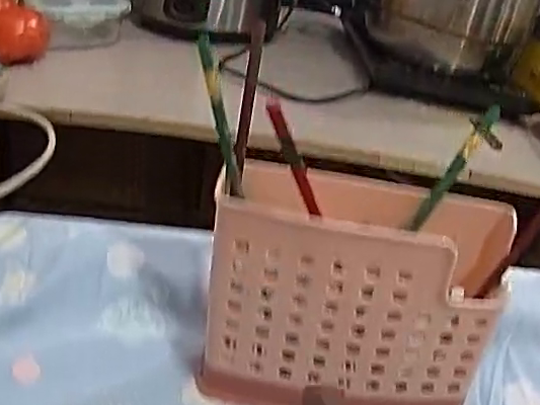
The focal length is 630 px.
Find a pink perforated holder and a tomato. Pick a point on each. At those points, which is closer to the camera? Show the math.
Pink perforated holder: pixel (346, 302), depth ≈ 36.5 cm
Tomato: pixel (14, 37), depth ≈ 70.2 cm
Depths: 36.5 < 70.2
Answer: pink perforated holder
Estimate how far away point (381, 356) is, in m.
0.390
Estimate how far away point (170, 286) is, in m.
0.471
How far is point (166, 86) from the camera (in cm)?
75.3
